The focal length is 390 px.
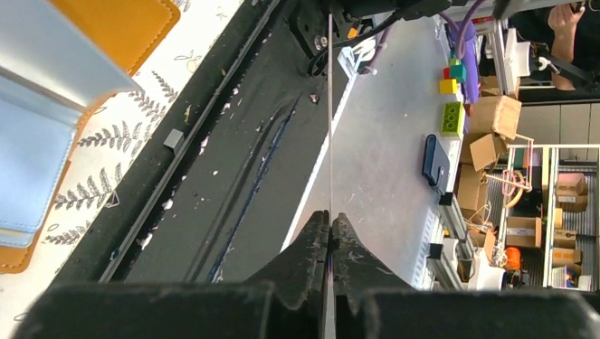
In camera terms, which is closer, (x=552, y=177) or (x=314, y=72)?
(x=314, y=72)

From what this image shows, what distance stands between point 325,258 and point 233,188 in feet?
0.702

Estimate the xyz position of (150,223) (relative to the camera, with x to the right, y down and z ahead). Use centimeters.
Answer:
(-9.2, 3.4, 24.9)

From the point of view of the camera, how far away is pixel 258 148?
0.324 m

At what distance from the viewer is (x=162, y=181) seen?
0.259m

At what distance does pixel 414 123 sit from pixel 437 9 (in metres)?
0.292

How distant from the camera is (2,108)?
180 millimetres

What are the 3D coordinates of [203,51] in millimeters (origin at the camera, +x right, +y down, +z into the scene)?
(-67, -82, 278)

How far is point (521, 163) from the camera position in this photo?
3834 mm

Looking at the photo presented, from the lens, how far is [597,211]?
10.876ft

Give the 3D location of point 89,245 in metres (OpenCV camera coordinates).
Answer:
(-0.114, 0.041, 0.221)

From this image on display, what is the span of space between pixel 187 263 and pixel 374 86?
0.330 metres

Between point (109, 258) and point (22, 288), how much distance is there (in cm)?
4.3

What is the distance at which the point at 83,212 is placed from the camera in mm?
217

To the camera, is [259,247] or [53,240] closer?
[53,240]

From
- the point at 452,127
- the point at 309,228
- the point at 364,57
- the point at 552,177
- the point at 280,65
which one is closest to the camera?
the point at 309,228

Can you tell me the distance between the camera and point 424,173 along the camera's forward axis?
64.4 centimetres

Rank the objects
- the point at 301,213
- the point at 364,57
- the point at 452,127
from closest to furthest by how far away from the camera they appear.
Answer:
1. the point at 301,213
2. the point at 364,57
3. the point at 452,127

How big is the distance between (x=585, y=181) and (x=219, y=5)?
4.303m

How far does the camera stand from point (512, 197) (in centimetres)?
372.5

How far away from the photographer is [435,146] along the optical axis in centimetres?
66.3

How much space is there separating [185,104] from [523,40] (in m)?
1.372

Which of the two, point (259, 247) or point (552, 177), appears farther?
point (552, 177)
